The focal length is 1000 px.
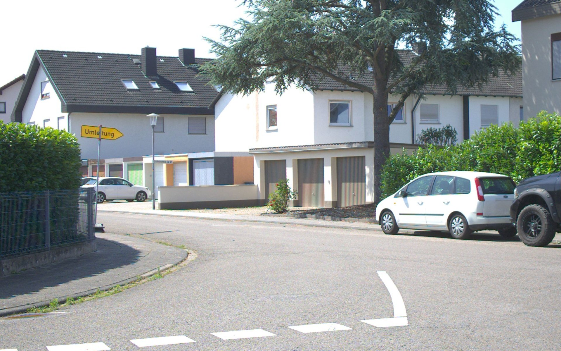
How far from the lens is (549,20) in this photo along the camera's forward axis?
1305 inches

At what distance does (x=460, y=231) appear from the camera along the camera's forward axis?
23304 millimetres

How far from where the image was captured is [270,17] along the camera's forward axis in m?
32.6

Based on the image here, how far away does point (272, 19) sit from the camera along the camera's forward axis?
3159cm

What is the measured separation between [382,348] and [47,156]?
1053 centimetres

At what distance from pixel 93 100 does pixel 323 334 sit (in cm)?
6144

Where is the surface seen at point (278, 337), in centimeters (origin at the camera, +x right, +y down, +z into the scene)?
(0, 149, 909)

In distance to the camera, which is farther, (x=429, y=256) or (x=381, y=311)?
(x=429, y=256)

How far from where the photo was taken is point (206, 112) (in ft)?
238

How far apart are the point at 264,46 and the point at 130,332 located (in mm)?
24573

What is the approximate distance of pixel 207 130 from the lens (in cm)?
7388

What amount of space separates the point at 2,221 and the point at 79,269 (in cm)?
177

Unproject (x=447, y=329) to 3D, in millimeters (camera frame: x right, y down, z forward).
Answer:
(1575, 1461, 9339)

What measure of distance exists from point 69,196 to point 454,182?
10.0 m

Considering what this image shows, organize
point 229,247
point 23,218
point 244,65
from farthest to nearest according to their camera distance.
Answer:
1. point 244,65
2. point 229,247
3. point 23,218

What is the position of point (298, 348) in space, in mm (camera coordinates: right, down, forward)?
(167, 1462, 8365)

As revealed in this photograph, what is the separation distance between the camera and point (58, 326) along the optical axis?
34.6 ft

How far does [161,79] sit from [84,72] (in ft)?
18.7

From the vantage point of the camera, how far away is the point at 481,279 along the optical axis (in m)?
13.7

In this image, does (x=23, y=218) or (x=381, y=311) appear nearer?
(x=381, y=311)

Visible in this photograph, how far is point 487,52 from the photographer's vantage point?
3712 centimetres

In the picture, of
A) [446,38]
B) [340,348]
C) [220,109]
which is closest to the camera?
[340,348]

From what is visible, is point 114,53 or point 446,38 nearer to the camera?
point 446,38
